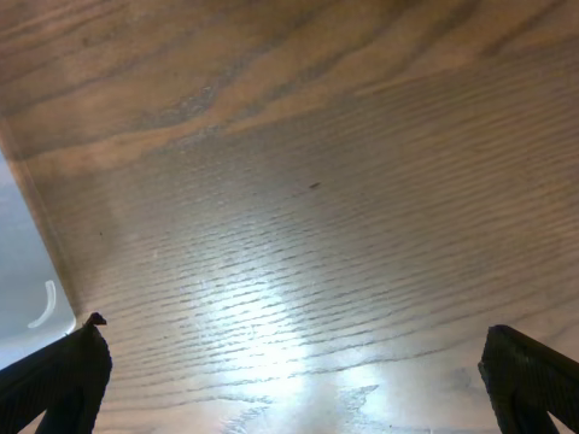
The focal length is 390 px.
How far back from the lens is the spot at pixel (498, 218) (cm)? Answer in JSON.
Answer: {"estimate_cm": 22}
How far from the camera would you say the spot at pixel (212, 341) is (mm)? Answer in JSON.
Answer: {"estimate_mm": 257}
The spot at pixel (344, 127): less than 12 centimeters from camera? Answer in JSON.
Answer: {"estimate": false}
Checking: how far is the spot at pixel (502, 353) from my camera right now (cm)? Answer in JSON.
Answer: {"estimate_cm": 9}
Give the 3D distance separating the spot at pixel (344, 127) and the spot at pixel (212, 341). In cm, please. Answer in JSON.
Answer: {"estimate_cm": 16}
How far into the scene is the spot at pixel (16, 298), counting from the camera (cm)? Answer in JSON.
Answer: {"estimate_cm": 26}
